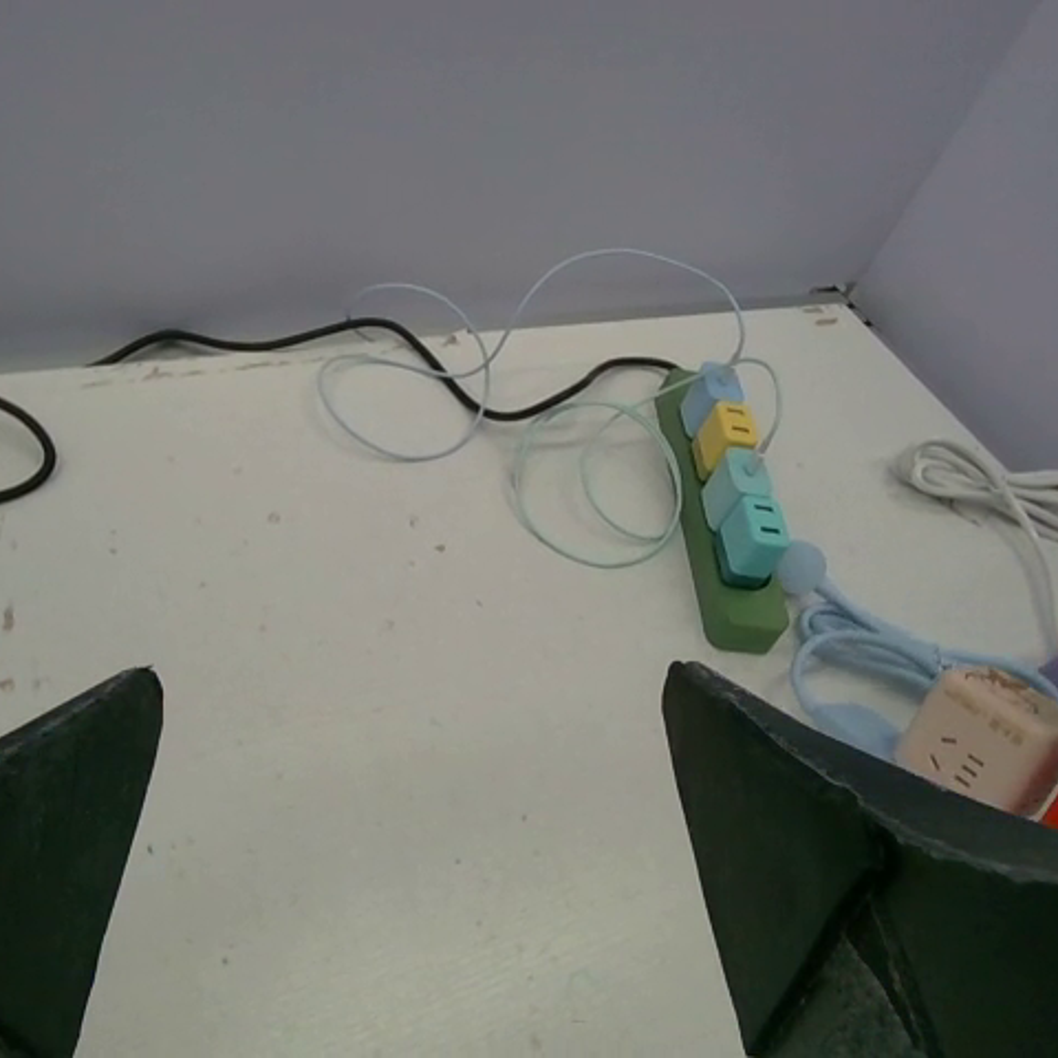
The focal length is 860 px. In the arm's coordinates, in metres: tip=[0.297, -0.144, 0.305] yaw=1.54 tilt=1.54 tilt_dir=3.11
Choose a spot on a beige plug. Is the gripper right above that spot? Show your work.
Beige plug: at (992, 739)
Where the gripper would land: (309, 1026)
Gap right in the picture ≈ 0.302 m
Gap up in the picture ≈ 0.108 m
Picture right, in the arm's axes = (cos(yaw), sin(yaw)) = (cos(1.54), sin(1.54)) = (0.031, 1.000)
Picture up, in the arm's axes = (-sin(yaw), cos(yaw)) = (-1.000, 0.031)
Move = gap right · picture right + gap up · picture up = 0.302 · (0.031, 1.000) + 0.108 · (-1.000, 0.031) = (-0.099, 0.305) m
Target = tip + move = (0.297, -0.144) + (-0.099, 0.305) = (0.198, 0.161) m
Length of the move = √((-0.099)² + 0.305²) = 0.321 m
Lined up (within 0.02 m)? 0.321 ≥ 0.02, so no
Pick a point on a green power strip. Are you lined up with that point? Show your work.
Green power strip: at (743, 618)
Where the gripper would land: (309, 1026)
Gap right in the picture ≈ 0.244 m
Gap up in the picture ≈ 0.230 m
Picture right, in the arm's axes = (cos(yaw), sin(yaw)) = (cos(1.54), sin(1.54)) = (0.031, 1.000)
Picture up, in the arm's axes = (-sin(yaw), cos(yaw)) = (-1.000, 0.031)
Move = gap right · picture right + gap up · picture up = 0.244 · (0.031, 1.000) + 0.230 · (-1.000, 0.031) = (-0.222, 0.251) m
Target = tip + move = (0.297, -0.144) + (-0.222, 0.251) = (0.075, 0.107) m
Length of the move = √((-0.222)² + 0.251²) = 0.335 m
Lined up (within 0.02 m)? 0.335 ≥ 0.02, so no
